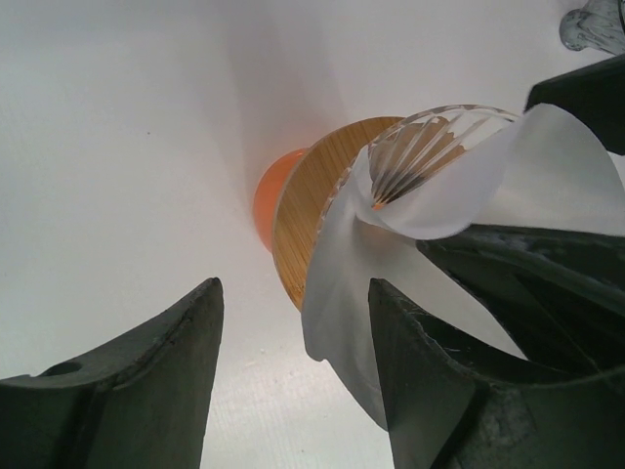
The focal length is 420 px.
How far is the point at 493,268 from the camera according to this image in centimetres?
10.1

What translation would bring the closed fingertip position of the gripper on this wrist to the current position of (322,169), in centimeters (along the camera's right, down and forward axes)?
(1.0, -4.5, 2.2)

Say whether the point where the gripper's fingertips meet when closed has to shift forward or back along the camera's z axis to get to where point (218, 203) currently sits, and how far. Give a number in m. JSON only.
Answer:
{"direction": "forward", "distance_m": 0.151}

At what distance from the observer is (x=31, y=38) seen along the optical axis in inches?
10.11

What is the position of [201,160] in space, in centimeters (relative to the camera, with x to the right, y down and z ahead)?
(-7.8, -5.2, 29.3)

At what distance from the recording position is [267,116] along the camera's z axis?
29.9 cm

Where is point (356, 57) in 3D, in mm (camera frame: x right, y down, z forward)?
(32, -130, 307)

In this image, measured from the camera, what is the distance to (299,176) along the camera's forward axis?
6.70 inches

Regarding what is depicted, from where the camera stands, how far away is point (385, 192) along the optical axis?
140 mm

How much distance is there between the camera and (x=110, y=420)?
6.0 centimetres

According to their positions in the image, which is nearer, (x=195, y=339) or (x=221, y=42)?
(x=195, y=339)

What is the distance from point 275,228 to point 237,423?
0.224m

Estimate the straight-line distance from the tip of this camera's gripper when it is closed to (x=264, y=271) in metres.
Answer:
0.169

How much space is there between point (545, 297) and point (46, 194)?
0.962 feet

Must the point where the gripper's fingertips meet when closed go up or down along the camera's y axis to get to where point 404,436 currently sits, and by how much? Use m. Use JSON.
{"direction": "down", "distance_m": 0.030}

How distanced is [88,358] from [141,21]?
0.855 ft

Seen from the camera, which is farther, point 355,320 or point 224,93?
point 224,93

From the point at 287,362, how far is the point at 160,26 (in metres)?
0.259

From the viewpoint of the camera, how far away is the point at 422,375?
0.084 metres

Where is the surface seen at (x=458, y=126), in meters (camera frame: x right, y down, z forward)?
(0.044, -0.033, 0.129)

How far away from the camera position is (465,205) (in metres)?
0.113

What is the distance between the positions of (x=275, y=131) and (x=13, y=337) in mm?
232

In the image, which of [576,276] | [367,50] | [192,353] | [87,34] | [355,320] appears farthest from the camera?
[367,50]

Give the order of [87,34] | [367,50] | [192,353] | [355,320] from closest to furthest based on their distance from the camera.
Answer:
1. [192,353]
2. [355,320]
3. [87,34]
4. [367,50]

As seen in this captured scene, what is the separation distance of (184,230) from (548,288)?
0.251 m

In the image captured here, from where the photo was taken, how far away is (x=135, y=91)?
0.276 meters

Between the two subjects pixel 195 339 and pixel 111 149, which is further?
pixel 111 149
